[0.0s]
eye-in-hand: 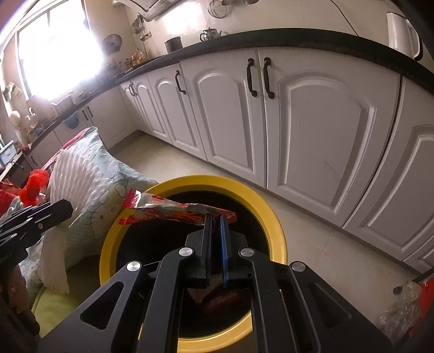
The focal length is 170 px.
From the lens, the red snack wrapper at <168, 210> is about 13 cm away.
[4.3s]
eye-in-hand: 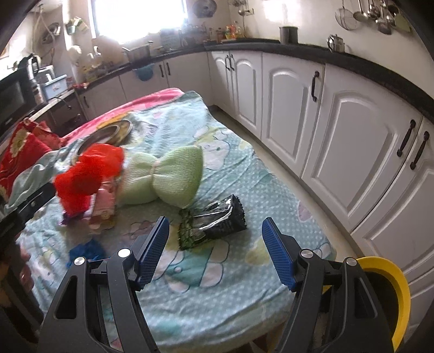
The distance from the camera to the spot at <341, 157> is 51 cm.
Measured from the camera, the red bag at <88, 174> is 17 cm away.
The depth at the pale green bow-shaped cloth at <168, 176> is 19 cm.
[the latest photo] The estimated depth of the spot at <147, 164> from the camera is 21 cm.
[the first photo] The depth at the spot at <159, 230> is 29 cm.
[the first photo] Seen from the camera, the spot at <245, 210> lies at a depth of 24 cm.
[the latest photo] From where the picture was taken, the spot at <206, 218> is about 17 cm away.
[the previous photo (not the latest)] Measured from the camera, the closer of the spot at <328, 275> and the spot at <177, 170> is the spot at <328, 275>.
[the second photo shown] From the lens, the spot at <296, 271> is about 7 cm away.
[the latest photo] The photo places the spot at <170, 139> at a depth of 32 cm.
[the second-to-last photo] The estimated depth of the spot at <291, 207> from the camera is 72 cm.
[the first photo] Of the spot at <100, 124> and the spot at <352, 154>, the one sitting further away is the spot at <100, 124>.
